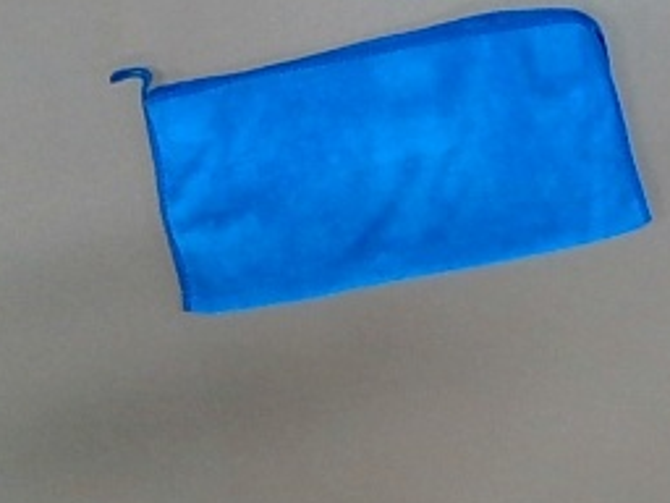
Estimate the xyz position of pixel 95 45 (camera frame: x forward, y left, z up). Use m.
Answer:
(0.649, 0.149, 0.130)

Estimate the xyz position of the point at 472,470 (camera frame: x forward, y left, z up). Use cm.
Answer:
(67.5, -9.2, -14.3)

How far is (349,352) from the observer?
0.669 m

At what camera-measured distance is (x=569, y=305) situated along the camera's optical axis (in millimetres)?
645

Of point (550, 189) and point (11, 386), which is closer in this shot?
point (550, 189)

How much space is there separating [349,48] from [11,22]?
21.3 centimetres

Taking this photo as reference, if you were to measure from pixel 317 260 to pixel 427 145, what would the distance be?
10.2cm

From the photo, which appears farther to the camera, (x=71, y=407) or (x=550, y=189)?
(x=71, y=407)

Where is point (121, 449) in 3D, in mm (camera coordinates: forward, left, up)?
(699, 138, -128)

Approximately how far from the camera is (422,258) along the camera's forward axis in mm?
649

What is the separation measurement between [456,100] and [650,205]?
14.0 centimetres

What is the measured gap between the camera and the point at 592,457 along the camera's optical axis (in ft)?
2.176

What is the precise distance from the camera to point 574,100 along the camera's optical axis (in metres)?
0.616

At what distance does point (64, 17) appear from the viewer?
0.648 m

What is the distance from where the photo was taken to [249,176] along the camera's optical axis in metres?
0.652

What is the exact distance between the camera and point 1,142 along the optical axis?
0.668m

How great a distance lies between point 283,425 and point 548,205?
225 millimetres

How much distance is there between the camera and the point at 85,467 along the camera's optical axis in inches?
27.70

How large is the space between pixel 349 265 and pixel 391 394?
0.089 meters

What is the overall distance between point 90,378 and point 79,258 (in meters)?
0.080
